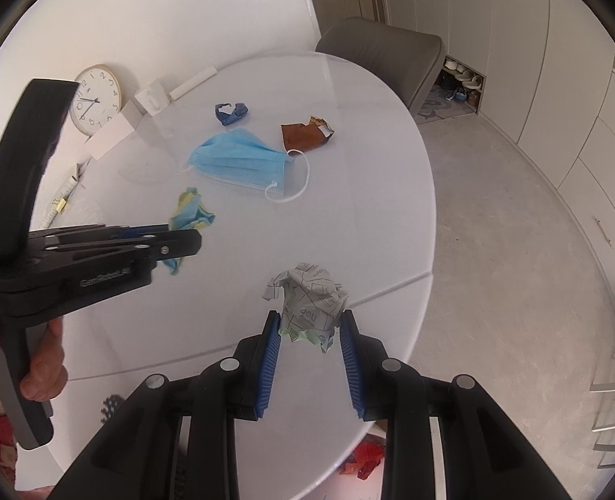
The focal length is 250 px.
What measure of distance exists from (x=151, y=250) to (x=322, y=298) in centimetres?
8.9

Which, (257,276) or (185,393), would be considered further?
(257,276)

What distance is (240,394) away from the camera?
6.5 centimetres

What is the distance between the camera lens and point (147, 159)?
41.9 cm

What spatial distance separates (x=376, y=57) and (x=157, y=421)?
59.9 cm

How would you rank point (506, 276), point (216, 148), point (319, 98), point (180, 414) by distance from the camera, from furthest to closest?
point (506, 276), point (319, 98), point (216, 148), point (180, 414)

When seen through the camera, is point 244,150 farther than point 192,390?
Yes

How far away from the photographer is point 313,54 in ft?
1.61

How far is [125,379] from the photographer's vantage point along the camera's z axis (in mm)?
210

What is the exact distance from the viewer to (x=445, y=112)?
1360mm

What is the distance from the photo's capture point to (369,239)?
0.739 feet

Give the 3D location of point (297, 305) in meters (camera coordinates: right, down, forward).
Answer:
(-0.005, 0.028, 0.126)

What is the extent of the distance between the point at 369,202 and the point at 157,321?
265 mm

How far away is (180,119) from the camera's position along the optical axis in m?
0.47

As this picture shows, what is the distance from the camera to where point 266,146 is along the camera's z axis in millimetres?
259

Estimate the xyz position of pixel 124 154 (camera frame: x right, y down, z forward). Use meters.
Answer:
(-0.479, -0.255, 0.489)

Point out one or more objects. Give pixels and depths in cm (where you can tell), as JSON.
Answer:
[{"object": "pale grey floor", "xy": [512, 233], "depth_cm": 89.8}, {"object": "grey chair", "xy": [383, 51], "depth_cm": 37.5}, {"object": "white mug", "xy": [151, 96], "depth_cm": 50.1}, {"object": "round clock", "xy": [96, 99]}]

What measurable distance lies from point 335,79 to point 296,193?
11.64 inches
